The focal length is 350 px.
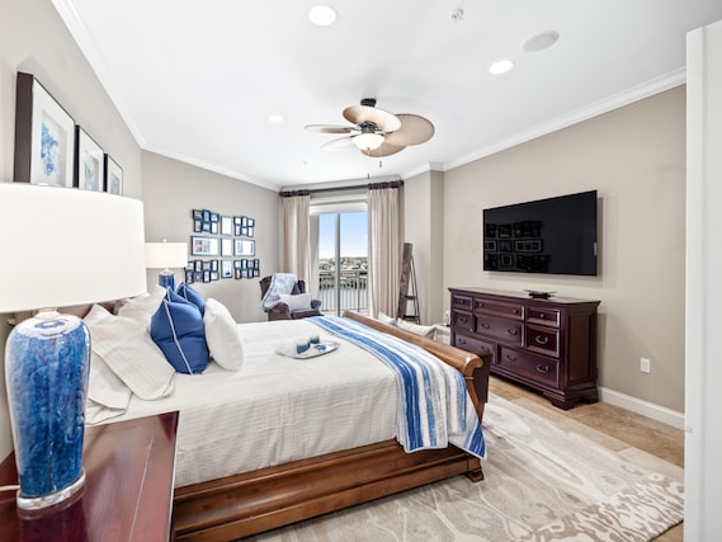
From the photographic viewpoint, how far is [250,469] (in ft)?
4.99

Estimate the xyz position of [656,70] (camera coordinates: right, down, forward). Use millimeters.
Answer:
(2168, -1475, 2629)

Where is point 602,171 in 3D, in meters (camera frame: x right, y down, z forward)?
(2.15, -0.89, 3.18)

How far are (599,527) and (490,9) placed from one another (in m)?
2.71

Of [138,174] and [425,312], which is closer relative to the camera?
[138,174]

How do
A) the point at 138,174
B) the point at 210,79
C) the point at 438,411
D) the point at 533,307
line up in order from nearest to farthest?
1. the point at 438,411
2. the point at 210,79
3. the point at 533,307
4. the point at 138,174

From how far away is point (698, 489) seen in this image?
46.3 inches

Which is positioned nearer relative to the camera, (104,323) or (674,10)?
(104,323)

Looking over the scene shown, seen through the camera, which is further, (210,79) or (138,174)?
(138,174)

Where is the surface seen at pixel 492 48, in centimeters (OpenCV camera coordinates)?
(86, -146, 230)

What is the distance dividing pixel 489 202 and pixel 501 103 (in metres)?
1.42

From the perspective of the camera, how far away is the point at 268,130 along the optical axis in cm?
363

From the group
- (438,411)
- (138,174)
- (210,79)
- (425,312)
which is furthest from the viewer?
(425,312)

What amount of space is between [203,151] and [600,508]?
4.94 meters

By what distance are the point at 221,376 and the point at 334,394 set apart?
59cm

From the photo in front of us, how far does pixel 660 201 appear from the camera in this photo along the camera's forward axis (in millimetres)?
2808

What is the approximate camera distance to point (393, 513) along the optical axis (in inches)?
68.6

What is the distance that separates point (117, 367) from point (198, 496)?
0.65 meters

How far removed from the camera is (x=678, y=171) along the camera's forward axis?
8.85 ft

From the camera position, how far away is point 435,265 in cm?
512

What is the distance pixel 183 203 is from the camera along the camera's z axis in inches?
177

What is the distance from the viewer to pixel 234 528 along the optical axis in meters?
1.47

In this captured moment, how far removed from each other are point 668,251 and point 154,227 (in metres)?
5.08
